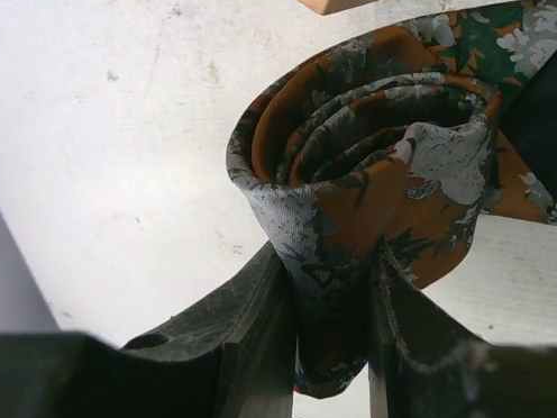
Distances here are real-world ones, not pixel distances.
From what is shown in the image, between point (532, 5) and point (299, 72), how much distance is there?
75 mm

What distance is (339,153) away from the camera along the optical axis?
0.460 feet

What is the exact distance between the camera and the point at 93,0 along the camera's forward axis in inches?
10.51

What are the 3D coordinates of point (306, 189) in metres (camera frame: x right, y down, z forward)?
(0.006, -0.004, 0.101)

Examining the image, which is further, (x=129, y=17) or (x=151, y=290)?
(x=151, y=290)

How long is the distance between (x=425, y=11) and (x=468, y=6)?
0.62 inches

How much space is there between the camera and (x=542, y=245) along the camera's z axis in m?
0.176

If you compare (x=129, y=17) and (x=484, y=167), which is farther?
(x=129, y=17)

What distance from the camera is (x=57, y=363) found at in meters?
0.035

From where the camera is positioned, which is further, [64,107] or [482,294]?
[64,107]

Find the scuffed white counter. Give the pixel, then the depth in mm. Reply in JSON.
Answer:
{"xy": [99, 88], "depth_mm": 299}

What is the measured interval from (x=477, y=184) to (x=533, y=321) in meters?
0.088

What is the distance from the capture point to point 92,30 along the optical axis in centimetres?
27.9

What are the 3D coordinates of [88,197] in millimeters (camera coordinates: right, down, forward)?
(-133, -9, 367)

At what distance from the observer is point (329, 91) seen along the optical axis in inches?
5.95

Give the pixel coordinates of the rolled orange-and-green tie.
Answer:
(368, 179)

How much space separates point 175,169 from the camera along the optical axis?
292 mm

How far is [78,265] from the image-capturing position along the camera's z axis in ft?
1.419
